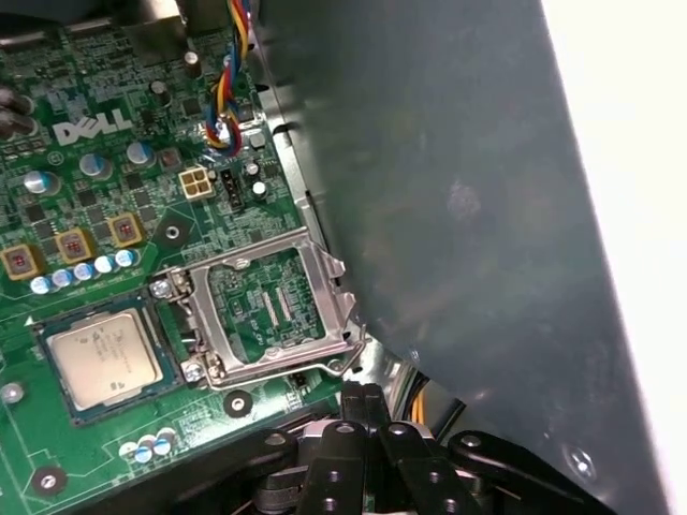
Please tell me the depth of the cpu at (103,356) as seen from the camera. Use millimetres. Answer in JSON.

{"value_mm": 157}

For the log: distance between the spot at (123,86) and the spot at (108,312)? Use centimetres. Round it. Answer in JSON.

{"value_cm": 9}

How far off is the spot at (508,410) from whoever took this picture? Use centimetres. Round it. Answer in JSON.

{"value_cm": 8}

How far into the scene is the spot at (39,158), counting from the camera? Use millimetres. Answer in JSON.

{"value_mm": 154}

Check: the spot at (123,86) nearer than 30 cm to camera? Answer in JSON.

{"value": true}

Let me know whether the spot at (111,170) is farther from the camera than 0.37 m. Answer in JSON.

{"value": false}

